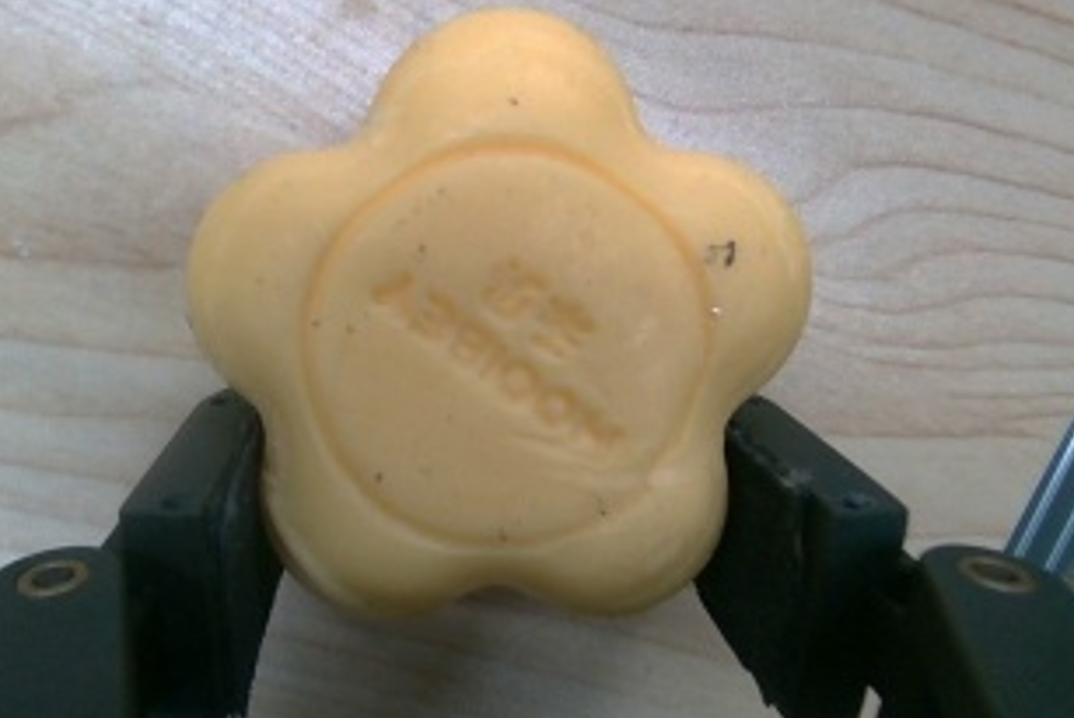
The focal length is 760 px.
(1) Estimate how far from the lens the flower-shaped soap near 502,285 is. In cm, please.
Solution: 6.7 cm
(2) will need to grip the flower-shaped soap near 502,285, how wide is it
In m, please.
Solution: 0.058 m
